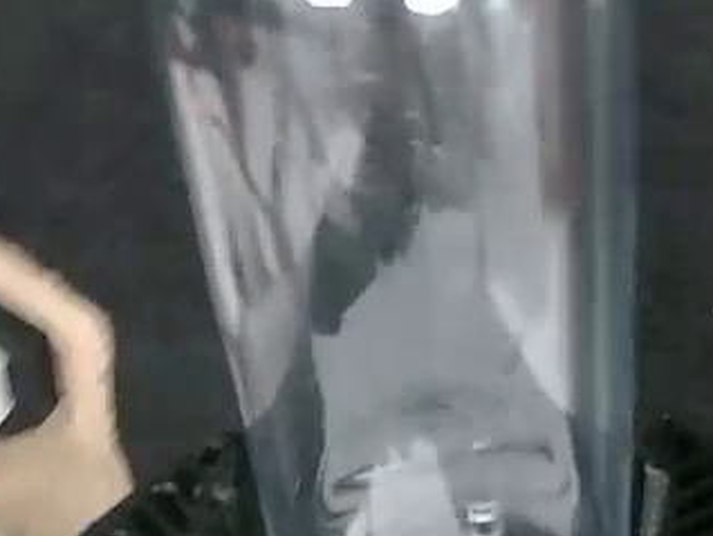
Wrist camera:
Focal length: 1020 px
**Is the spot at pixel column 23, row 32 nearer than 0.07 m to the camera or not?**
No.

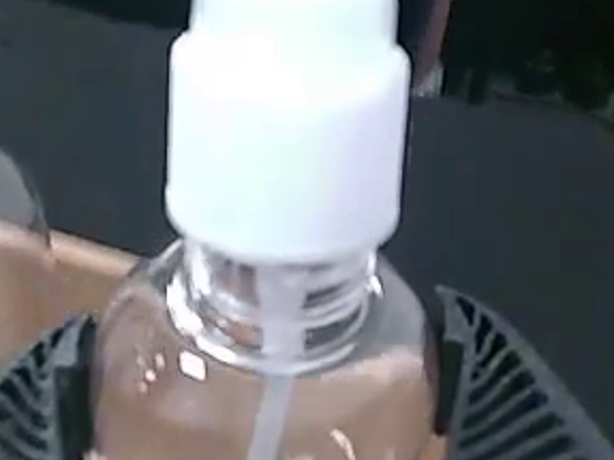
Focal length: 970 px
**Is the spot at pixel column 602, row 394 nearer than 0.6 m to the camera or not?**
Yes.

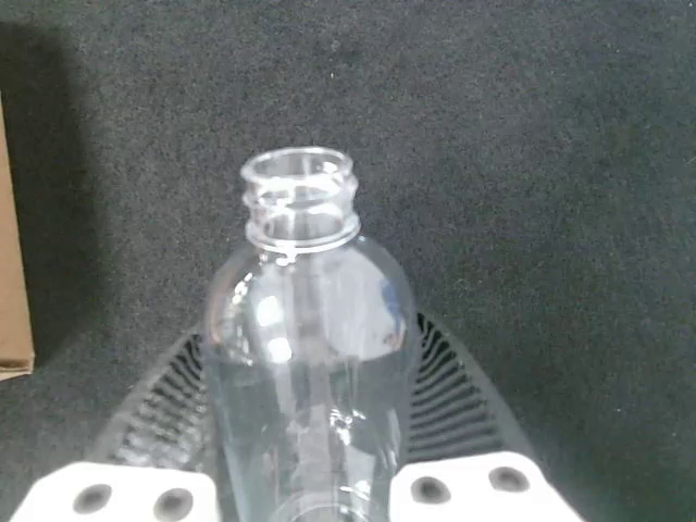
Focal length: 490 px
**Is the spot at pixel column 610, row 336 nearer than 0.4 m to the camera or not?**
Yes.

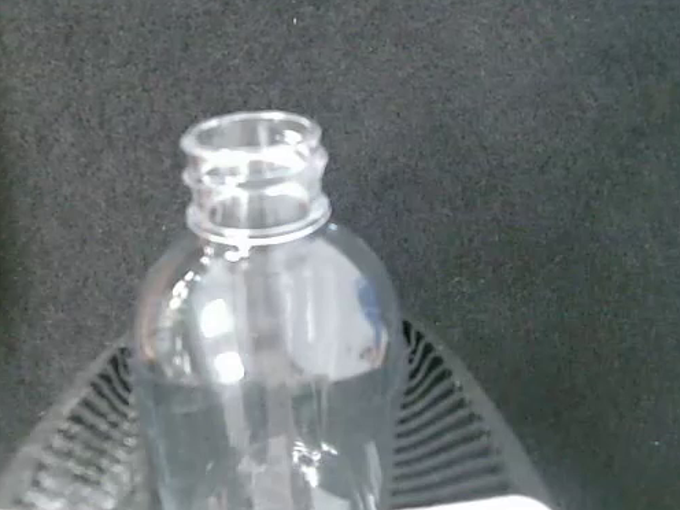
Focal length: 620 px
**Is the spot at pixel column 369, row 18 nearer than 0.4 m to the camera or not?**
Yes.

